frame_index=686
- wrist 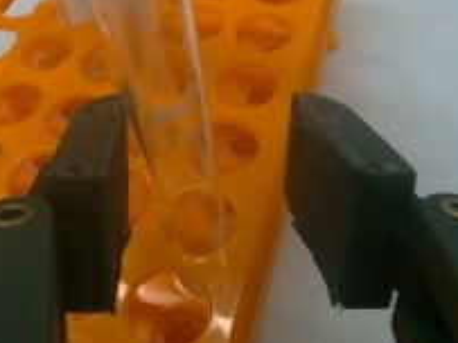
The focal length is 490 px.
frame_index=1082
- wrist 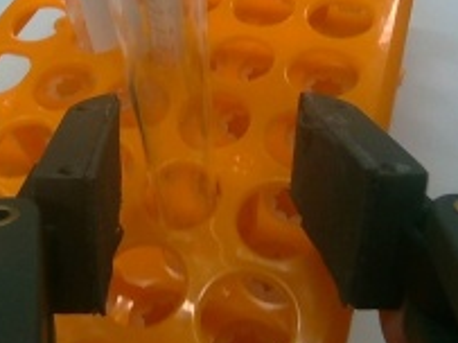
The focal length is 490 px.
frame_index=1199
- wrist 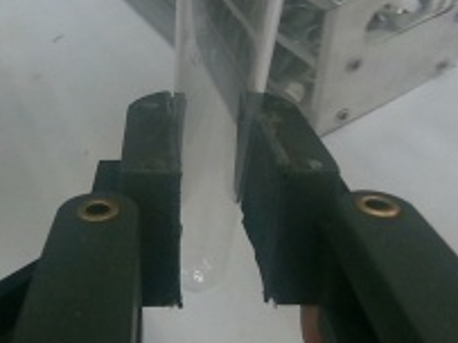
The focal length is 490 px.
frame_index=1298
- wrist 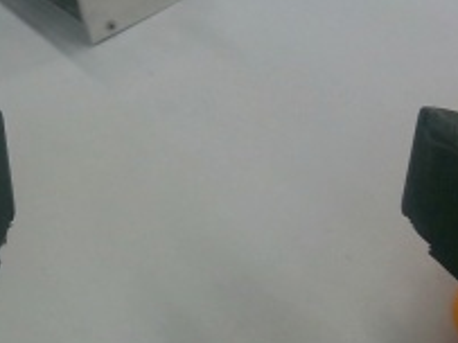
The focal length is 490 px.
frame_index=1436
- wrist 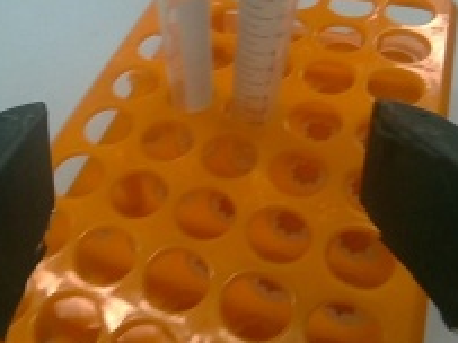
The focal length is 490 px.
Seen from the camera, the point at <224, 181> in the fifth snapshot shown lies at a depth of 16 cm.
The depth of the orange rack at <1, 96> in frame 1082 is 13 cm.
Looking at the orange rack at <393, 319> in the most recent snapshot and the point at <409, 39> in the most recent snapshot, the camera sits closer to the orange rack at <393, 319> in the most recent snapshot.
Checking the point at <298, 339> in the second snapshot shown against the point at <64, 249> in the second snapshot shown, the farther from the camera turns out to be the point at <298, 339> in the second snapshot shown.
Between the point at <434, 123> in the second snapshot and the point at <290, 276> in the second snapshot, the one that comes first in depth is the point at <290, 276> in the second snapshot.
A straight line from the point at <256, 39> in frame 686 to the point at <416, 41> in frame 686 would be 10 cm long.
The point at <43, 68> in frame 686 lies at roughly 16 cm from the camera.
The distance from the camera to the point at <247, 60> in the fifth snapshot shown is 15 cm.
